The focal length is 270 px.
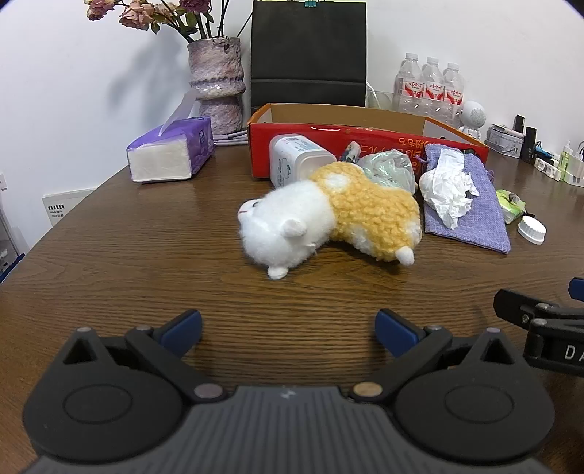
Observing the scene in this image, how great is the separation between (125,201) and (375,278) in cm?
32.0

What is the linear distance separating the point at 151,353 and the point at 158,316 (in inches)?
3.95

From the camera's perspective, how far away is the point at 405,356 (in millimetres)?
75

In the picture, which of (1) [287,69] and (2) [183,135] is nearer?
(2) [183,135]

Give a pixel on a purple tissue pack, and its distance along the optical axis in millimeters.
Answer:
[172,153], 333 millimeters

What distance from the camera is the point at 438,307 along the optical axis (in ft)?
0.540

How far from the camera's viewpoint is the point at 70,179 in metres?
0.765

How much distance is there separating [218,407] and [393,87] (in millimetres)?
778

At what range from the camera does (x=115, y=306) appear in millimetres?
168

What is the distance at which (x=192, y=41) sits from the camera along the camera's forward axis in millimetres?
463

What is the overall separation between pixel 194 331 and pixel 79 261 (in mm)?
184

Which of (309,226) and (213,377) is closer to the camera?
(213,377)

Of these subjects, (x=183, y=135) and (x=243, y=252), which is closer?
(x=243, y=252)

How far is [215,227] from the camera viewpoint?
0.253m

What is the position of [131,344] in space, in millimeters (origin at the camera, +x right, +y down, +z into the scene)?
(-54, 34, 77)

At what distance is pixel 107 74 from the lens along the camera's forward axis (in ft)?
1.875

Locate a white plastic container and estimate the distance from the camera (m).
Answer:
[296, 160], 0.232 m

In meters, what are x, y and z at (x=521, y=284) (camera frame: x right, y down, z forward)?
(0.204, 0.035, 0.174)

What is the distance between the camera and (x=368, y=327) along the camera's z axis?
6.17 inches
